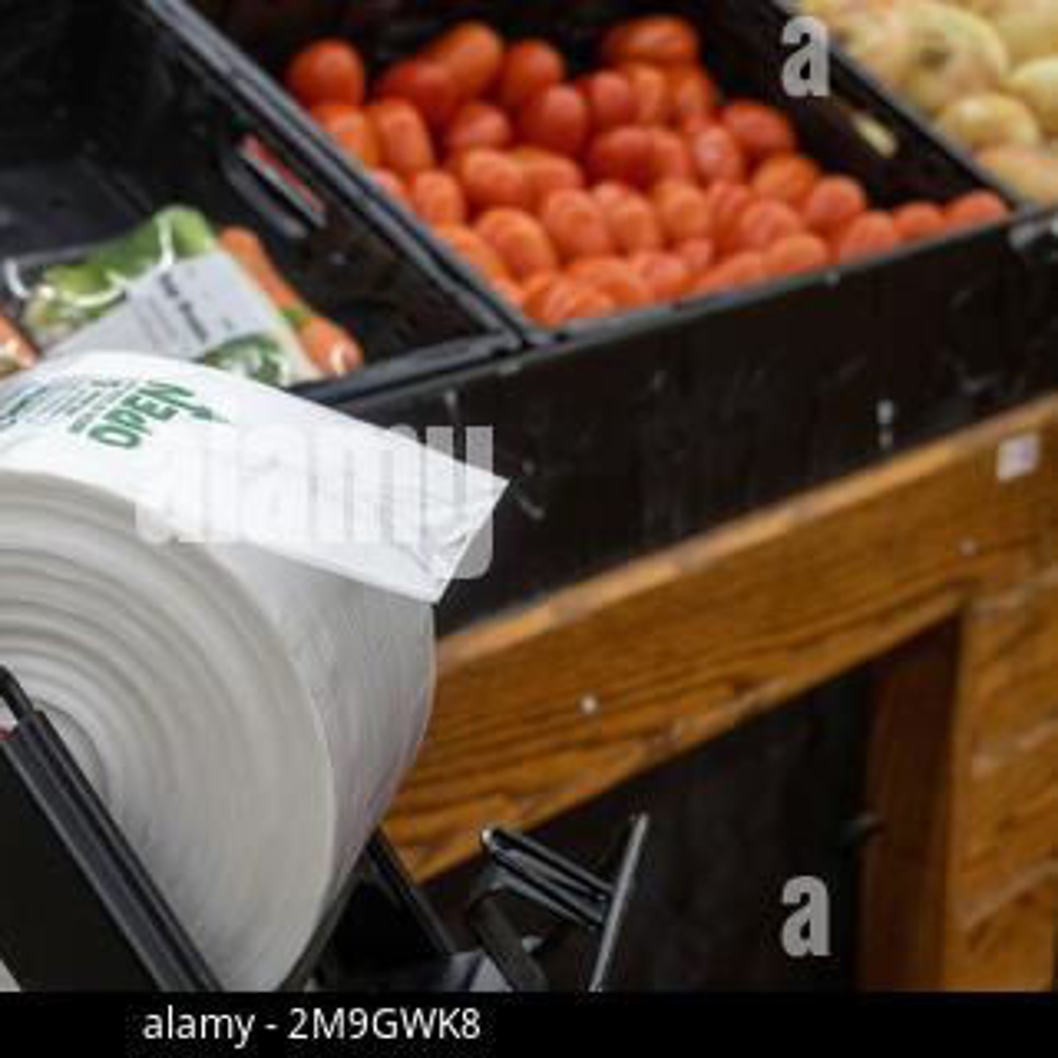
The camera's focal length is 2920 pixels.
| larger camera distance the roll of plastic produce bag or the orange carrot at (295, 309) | the orange carrot |
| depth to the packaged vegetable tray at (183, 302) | 1.70 m |
